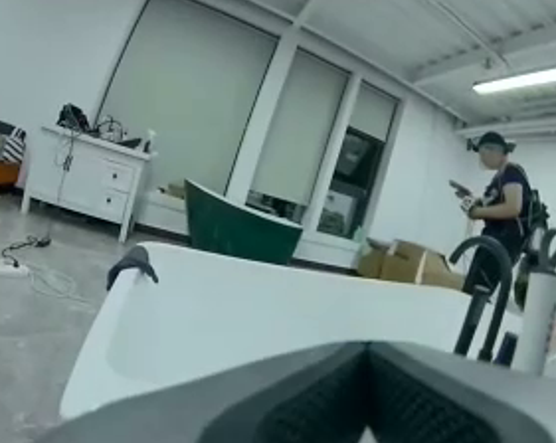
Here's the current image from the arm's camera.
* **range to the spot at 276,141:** 3.23 metres
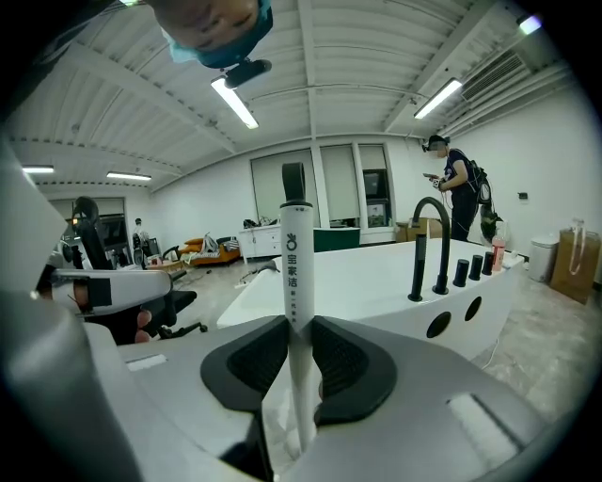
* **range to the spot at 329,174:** 2.96 metres
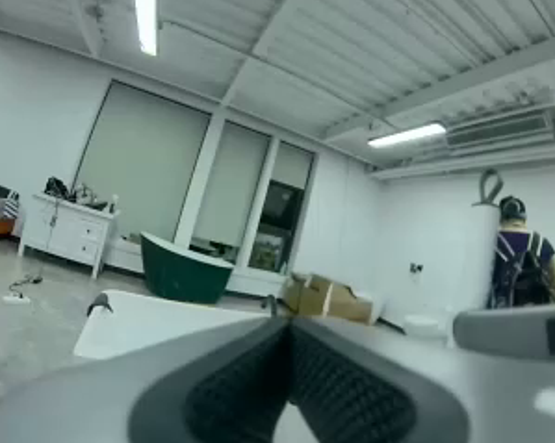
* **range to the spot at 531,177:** 2.46 metres
